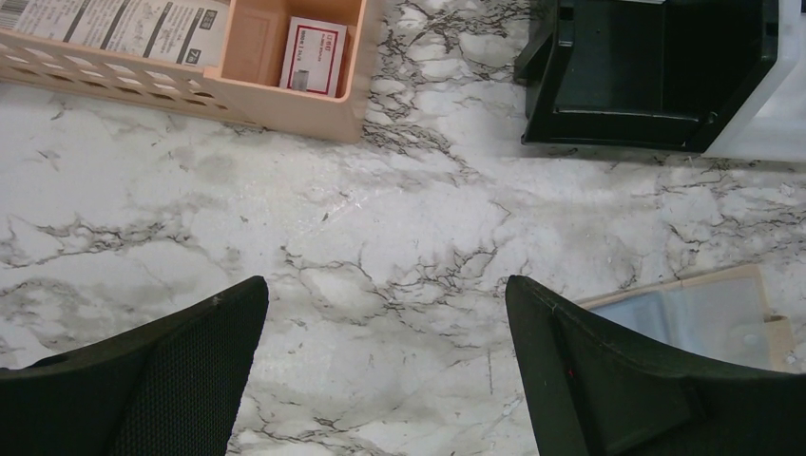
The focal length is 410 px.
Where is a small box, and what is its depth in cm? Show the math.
Position in the image: (315, 56)
Edge pixels: (285, 52), (341, 61)
Span in pixels = √((341 − 285)² + (61 − 52)²) = 57 px
Real span ≈ 3.7 cm
Depth = focal length × real span / span in pixels = 410 × 3.7 / 57 = 26.6 cm
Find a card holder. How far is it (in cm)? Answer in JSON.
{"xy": [699, 313], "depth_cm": 27.8}
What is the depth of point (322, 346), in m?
0.28
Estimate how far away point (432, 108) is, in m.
0.29
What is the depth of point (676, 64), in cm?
28.5
